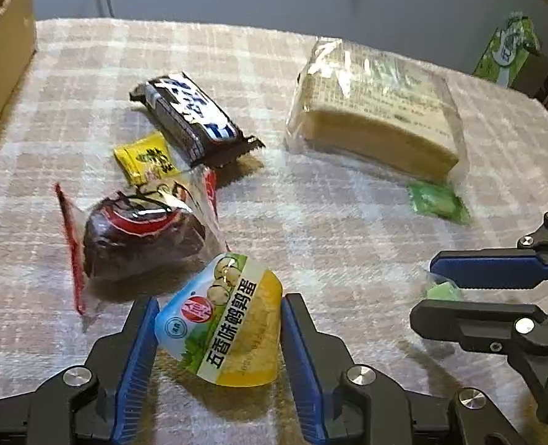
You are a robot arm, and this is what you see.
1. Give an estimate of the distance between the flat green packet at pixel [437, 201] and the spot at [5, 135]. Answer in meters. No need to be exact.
Around 0.26 meters.
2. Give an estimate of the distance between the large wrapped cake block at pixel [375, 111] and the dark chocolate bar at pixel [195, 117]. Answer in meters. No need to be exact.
Around 0.11 meters.
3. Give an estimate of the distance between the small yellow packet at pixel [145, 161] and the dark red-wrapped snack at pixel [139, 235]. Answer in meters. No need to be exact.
Around 0.06 meters.
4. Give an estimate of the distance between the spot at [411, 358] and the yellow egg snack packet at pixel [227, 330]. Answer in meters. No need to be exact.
Around 0.09 meters.
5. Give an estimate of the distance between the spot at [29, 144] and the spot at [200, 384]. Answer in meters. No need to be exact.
Around 0.15 meters.
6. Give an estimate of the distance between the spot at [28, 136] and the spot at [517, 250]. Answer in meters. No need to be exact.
Around 0.25 meters.
